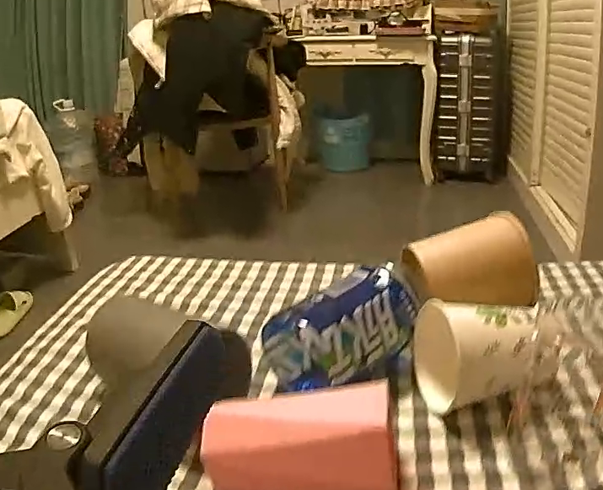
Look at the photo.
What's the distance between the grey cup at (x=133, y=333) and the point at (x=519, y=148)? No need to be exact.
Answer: 2282 mm
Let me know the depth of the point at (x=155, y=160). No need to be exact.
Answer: 2117 mm
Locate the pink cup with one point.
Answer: (x=302, y=443)
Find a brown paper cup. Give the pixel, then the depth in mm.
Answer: (x=473, y=260), 380 mm
